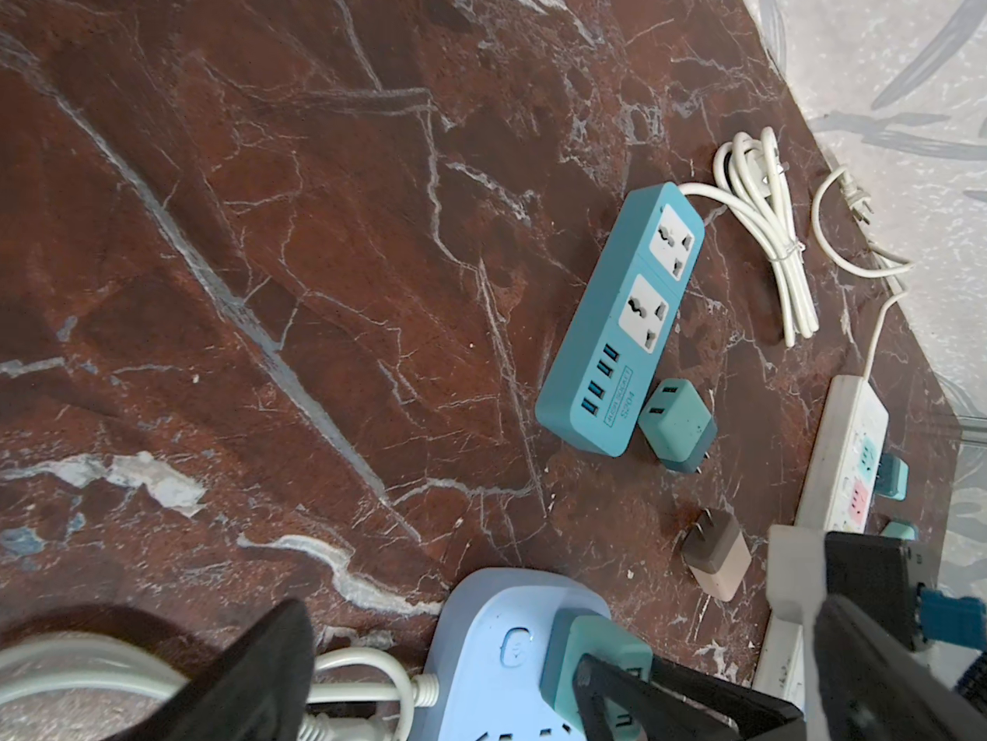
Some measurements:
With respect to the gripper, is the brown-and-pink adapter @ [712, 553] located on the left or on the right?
I'd say right.
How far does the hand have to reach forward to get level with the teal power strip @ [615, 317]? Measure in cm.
About 20.7 centimeters.
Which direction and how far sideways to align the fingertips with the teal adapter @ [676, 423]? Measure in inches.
Approximately 3.0 inches right.
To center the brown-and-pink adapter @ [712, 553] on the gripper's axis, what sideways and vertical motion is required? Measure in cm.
It's 10.6 centimeters right and 20.4 centimeters down.
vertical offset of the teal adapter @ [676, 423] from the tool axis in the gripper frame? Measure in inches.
In the end effector's frame, the vertical correction needed to align with the teal adapter @ [676, 423] is 4.5 inches down.
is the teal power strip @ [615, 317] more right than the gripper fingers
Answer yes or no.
Yes.
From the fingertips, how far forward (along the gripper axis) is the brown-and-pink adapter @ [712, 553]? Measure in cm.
Approx. 19.7 centimeters.
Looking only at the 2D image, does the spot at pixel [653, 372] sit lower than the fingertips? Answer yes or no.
No.
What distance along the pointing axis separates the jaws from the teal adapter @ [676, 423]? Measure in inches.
8.5 inches or so.
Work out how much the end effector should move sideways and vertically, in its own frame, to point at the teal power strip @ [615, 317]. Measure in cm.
It's 3.3 centimeters right and 4.0 centimeters down in the gripper's frame.
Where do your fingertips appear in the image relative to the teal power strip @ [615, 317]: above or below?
The fingertips appear below the teal power strip @ [615, 317] in the image.
